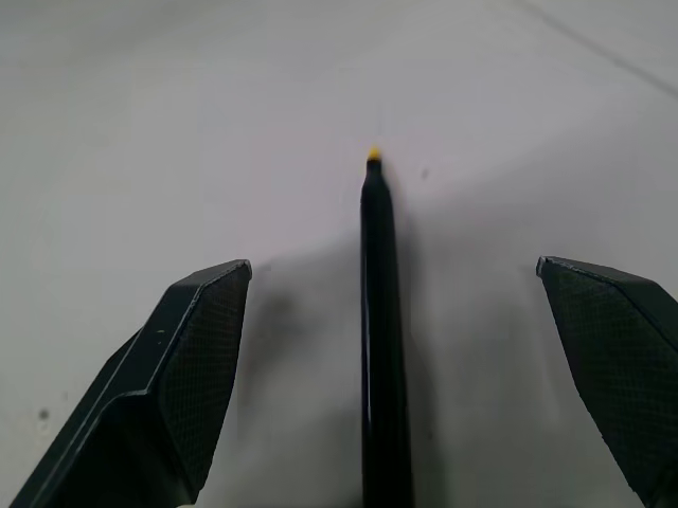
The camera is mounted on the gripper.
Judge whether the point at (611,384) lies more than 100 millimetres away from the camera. No.
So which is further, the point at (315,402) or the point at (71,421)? point at (315,402)
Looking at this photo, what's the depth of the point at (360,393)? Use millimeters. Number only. 99
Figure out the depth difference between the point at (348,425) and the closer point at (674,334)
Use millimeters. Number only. 34
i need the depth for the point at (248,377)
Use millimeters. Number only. 103
